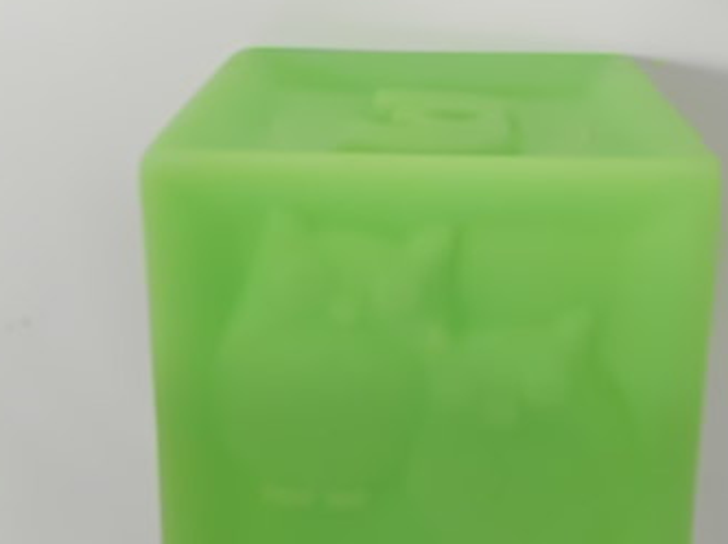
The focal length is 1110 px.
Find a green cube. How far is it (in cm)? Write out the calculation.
Position in the image: (431, 267)
Edges: (153, 346), (702, 355)
Size in the image = sqrt((702 - 153)**2 + (355 - 346)**2) = 549 px
Physical size ~ 5.5 cm
Distance from the camera = focal length * physical size / size in the image = 1110 * 5.5 / 549 = 11.1 cm
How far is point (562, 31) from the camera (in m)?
0.154
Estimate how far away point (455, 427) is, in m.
0.114
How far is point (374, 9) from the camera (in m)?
0.153
